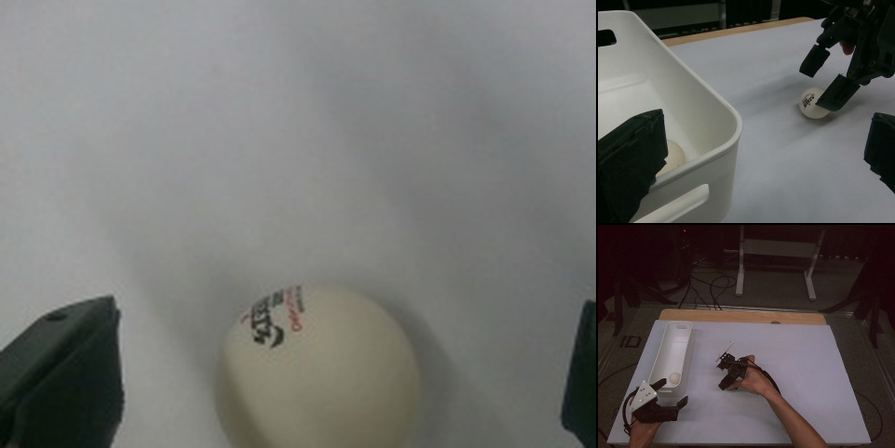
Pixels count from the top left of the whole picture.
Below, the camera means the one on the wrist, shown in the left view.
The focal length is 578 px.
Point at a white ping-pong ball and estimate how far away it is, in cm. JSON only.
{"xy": [321, 383], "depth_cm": 9.5}
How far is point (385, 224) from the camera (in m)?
0.14
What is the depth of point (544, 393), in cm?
13.2
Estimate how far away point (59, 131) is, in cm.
14.1
